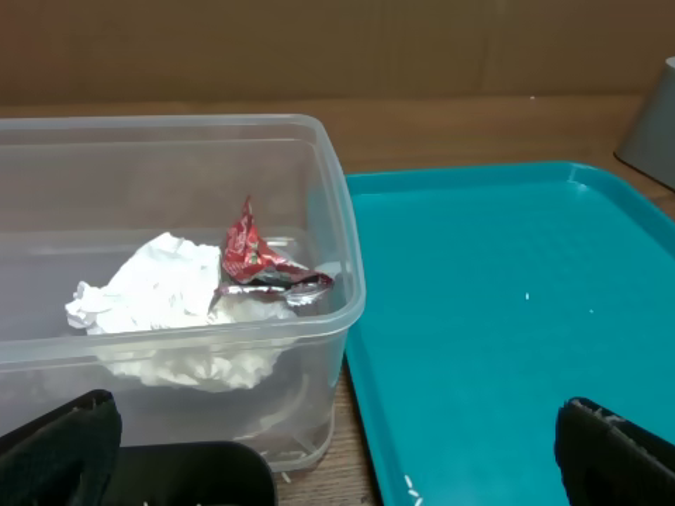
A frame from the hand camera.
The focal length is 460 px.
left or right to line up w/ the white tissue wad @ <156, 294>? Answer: Pretty sure it's left.
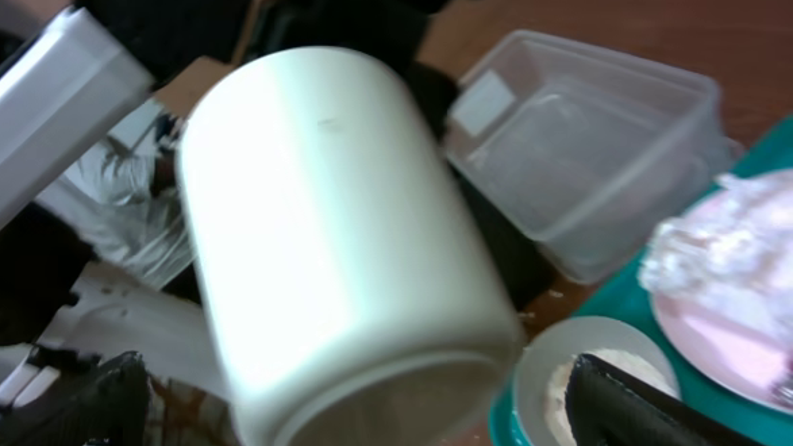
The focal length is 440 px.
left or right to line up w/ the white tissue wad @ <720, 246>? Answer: Pretty sure it's right.
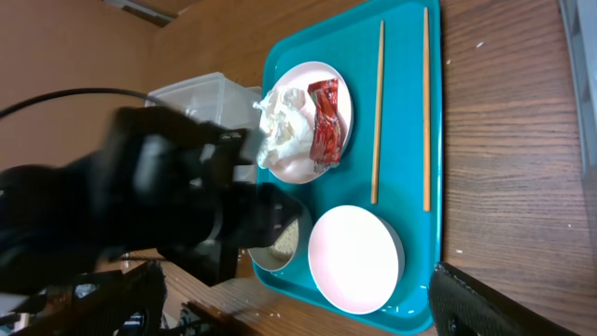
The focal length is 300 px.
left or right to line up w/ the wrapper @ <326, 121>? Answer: Pretty sure it's right.
